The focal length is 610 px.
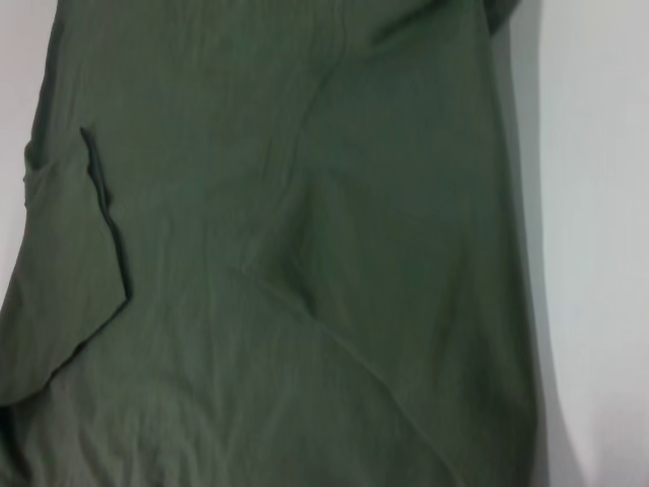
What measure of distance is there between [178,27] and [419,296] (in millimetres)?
300

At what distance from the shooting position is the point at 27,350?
50.4 cm

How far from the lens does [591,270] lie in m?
0.22

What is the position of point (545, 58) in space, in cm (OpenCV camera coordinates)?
(8.4, -7.4, 24.4)

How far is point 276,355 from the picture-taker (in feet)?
1.02

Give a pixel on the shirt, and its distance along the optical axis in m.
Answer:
(305,255), 0.309 m

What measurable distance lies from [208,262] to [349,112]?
127 mm

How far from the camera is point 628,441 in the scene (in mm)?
197

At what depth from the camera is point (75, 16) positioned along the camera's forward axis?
1.967 feet

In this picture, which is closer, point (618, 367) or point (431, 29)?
point (618, 367)

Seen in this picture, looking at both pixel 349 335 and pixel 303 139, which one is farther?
pixel 303 139

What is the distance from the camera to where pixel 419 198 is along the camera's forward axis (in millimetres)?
267

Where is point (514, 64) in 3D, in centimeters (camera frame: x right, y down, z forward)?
(7.5, -7.4, 25.2)

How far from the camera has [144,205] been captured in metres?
0.43

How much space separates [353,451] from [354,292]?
0.07 metres

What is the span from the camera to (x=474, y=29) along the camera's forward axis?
0.860 ft

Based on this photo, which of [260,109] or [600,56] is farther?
[260,109]

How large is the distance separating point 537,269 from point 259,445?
0.533 feet
